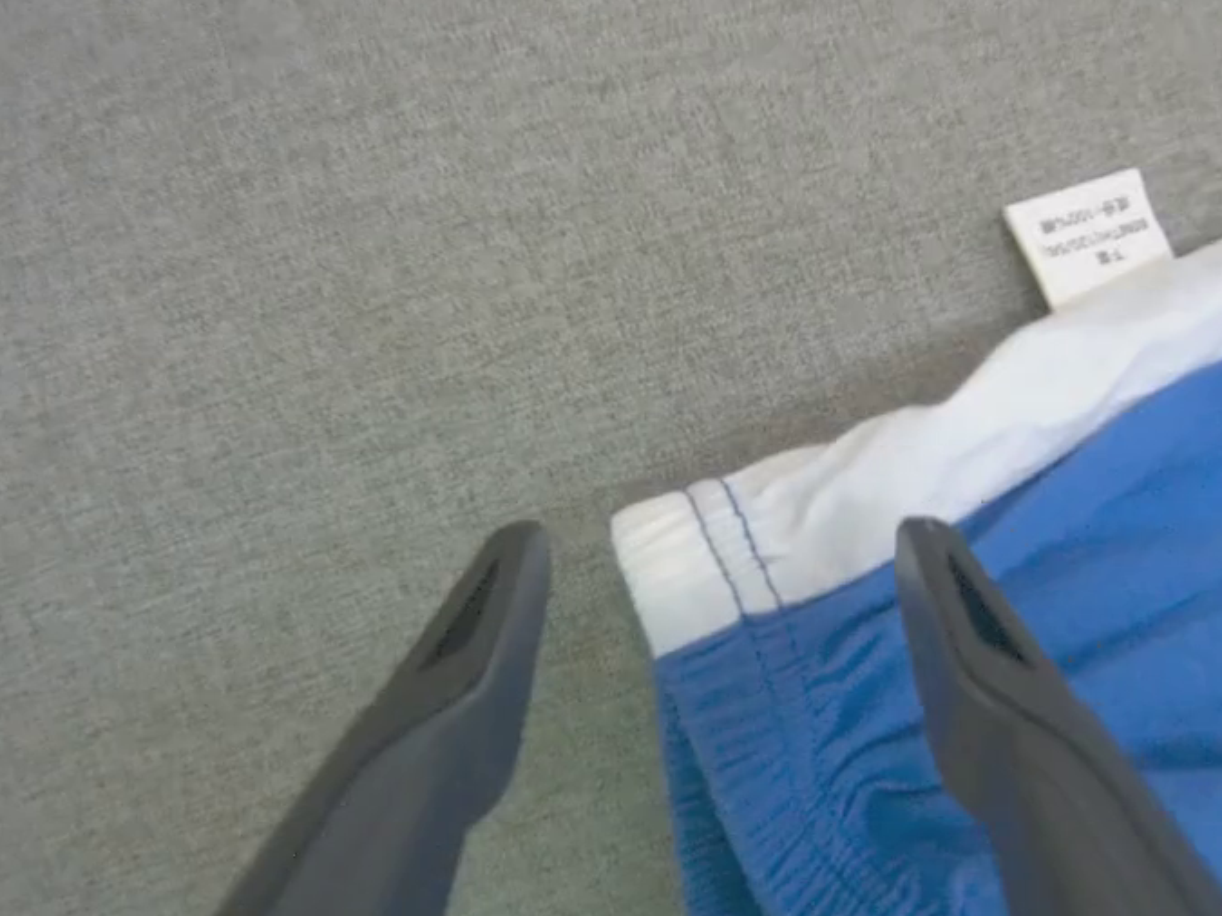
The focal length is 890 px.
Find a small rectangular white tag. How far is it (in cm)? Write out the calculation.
Location: (1090, 238)
Endpoints: (1027, 260), (1150, 203)
Apparent span = sqrt((1150 - 1027)**2 + (260 - 203)**2) = 136 px
True span ~ 2.4 cm
Depth = focal length * true span / apparent span = 890 * 2.4 / 136 = 15.7 cm
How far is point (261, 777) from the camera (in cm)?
14.5
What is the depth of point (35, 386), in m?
0.14
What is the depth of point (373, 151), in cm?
14.5
